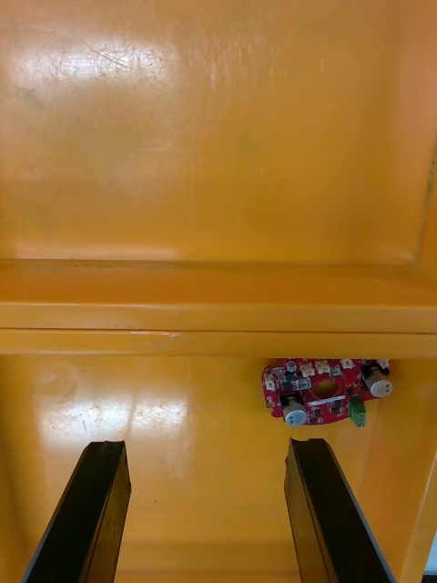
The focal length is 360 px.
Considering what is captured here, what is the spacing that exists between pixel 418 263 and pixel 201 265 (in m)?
0.145

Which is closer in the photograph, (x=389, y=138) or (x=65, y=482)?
(x=389, y=138)

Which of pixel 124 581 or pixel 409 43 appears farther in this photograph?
pixel 124 581

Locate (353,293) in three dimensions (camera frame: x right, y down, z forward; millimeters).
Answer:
(80, 6, 198)

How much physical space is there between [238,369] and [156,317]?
0.346 feet

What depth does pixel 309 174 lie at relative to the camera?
0.736 ft

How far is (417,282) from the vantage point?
214 mm

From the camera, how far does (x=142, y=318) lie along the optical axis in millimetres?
186

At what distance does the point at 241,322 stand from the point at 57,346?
0.099 metres

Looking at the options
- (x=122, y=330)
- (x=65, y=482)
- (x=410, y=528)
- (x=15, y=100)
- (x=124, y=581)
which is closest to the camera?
(x=122, y=330)

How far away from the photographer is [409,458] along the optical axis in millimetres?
242

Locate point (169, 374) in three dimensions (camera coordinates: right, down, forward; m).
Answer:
(-0.030, 0.069, 0.268)

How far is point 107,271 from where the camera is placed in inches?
9.00

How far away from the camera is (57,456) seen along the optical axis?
0.292 meters

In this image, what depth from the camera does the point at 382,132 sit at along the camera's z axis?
8.53 inches

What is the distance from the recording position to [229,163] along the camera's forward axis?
22.2 centimetres

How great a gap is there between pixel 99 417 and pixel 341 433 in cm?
19.3
